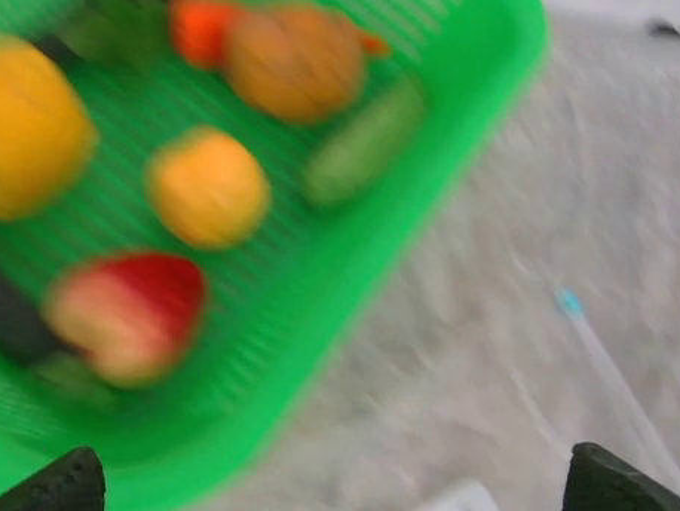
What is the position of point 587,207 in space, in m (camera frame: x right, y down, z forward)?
(0.179, -0.035, 0.426)

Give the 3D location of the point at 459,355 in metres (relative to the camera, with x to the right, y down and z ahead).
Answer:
(0.071, 0.059, 0.344)

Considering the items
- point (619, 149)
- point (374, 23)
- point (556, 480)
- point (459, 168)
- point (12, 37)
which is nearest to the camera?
point (459, 168)

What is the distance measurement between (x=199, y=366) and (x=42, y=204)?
11.6cm

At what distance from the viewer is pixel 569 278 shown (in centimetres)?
39.4

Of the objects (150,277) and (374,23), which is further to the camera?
(374,23)

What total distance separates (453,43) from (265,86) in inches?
5.32

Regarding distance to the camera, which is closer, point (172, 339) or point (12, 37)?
point (172, 339)

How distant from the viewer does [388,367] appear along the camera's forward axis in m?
0.33

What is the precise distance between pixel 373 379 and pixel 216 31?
0.698 feet

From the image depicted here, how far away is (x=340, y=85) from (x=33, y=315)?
20.0 centimetres

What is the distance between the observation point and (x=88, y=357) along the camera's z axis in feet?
0.79

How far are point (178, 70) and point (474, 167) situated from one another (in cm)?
20.4

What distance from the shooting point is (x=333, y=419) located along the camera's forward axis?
0.30m

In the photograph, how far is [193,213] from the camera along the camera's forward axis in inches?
10.85

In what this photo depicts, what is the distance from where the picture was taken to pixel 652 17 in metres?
0.56

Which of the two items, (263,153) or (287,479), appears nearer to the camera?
(287,479)

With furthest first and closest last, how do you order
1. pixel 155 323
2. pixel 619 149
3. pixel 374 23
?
pixel 619 149
pixel 374 23
pixel 155 323

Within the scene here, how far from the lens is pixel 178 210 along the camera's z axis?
276 mm

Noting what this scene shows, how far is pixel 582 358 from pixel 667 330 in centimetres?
8.0

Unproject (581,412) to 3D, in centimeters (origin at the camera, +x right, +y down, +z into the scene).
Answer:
(14.7, 9.6, 35.4)

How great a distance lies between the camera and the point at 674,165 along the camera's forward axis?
1.562 ft

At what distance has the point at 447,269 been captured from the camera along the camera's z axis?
366 millimetres
